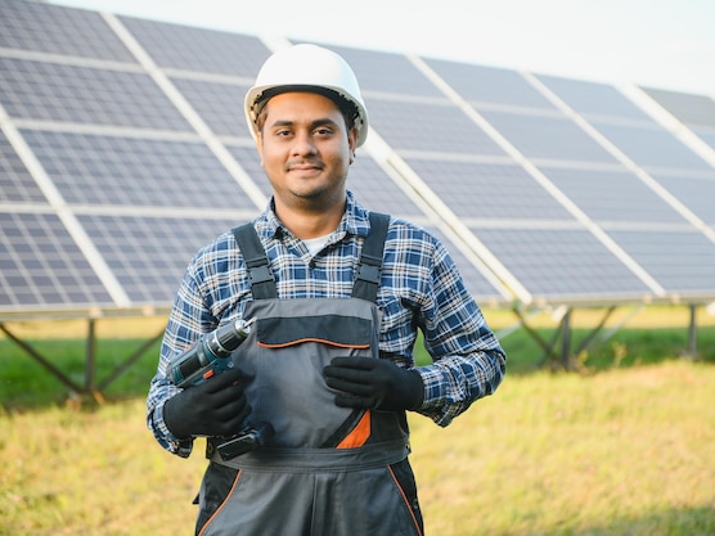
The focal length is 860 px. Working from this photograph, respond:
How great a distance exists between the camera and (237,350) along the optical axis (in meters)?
2.24

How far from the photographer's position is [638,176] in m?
11.6

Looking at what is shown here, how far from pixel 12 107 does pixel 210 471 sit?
682 cm

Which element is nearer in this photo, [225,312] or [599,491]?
[225,312]

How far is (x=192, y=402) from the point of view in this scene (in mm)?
2075

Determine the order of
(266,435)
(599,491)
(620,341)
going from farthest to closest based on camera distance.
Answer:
(620,341) → (599,491) → (266,435)

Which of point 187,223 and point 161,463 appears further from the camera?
point 187,223

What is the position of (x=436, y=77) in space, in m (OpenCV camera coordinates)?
(1.14, -2.74, 12.32)

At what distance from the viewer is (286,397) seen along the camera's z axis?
2.18 metres

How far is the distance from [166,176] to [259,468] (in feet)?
20.6

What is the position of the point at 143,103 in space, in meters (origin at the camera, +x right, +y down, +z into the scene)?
(-2.24, -1.72, 8.96)

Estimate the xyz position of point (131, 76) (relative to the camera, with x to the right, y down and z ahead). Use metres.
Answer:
(-2.46, -2.09, 9.33)

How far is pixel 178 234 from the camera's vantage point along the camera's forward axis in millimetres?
7473

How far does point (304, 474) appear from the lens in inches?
85.0

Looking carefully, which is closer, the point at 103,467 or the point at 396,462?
the point at 396,462

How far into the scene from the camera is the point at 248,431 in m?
2.13

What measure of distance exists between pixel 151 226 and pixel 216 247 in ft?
17.4

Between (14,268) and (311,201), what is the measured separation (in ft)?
15.9

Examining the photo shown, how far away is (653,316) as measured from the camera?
18.3 metres

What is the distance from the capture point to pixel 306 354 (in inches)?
85.8

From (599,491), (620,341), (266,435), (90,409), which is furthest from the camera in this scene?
(620,341)

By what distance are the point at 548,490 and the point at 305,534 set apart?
396cm

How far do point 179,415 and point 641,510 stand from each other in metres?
4.18
